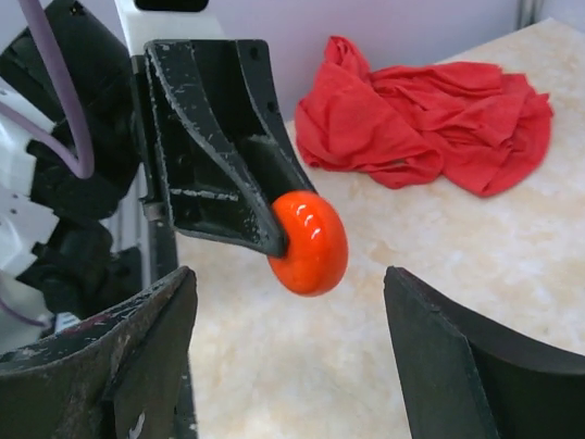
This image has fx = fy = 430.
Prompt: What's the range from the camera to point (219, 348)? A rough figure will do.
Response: 18 inches

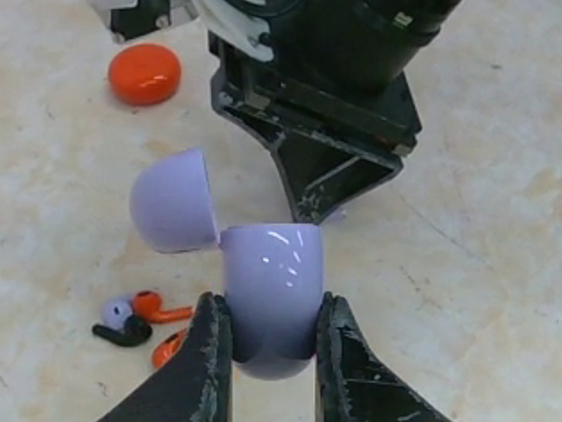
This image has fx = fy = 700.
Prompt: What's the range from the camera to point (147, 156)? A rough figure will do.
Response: 17 inches

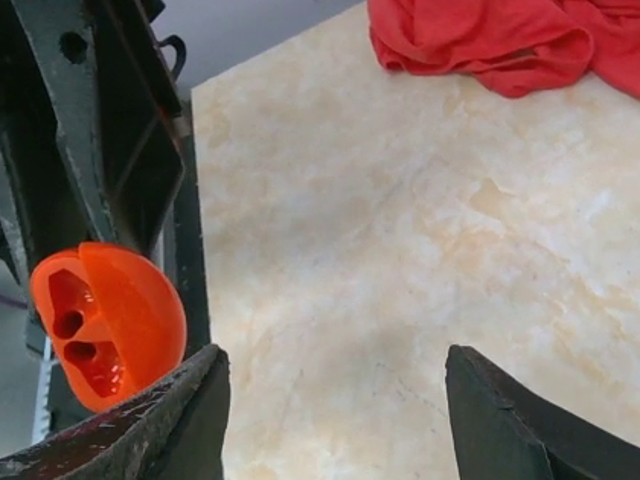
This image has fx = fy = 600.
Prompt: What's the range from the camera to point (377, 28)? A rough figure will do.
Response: 23 inches

